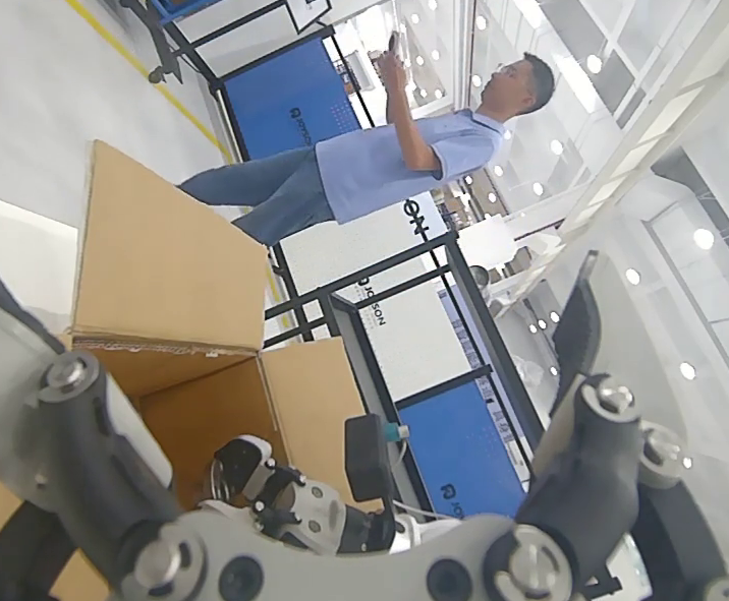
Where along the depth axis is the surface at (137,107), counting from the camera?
7.4 ft.
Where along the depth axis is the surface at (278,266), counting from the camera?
11.0 ft.
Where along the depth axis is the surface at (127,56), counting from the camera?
7.7 ft.
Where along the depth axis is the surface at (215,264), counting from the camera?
1.4 ft.
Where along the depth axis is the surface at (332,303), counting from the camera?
3.9 ft.
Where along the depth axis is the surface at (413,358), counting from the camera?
10.6 ft.
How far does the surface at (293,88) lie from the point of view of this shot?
11.4 ft.
